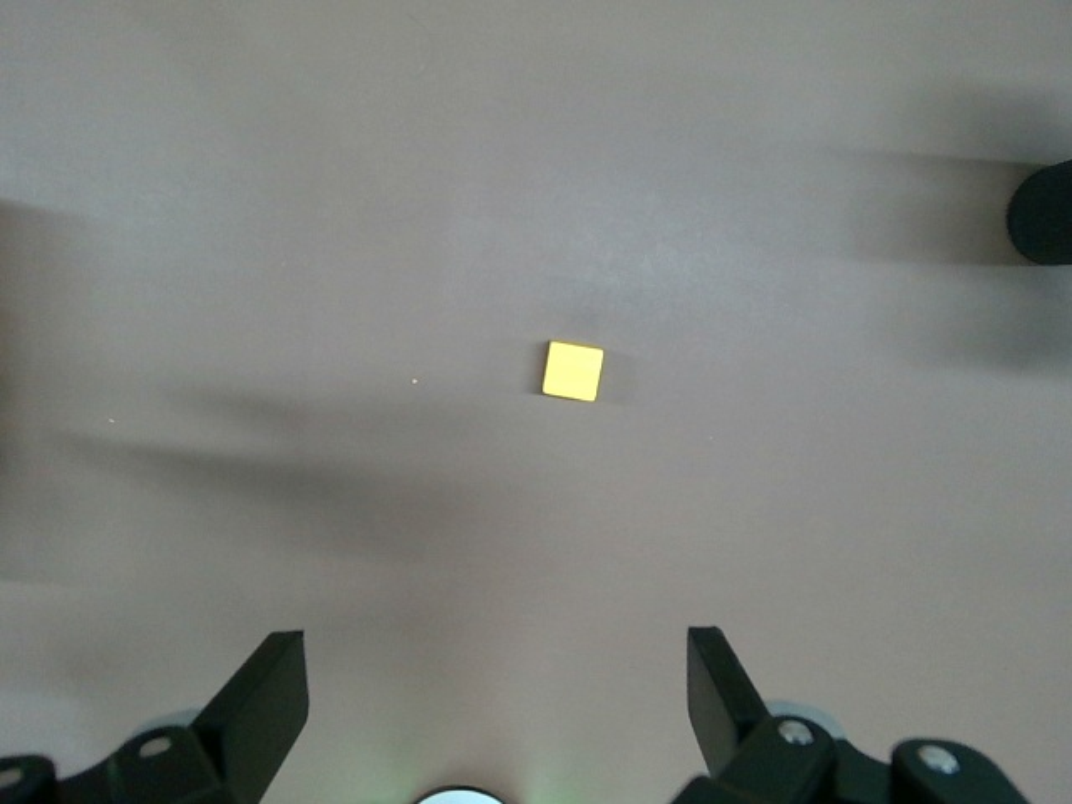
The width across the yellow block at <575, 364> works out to 4.8 cm.
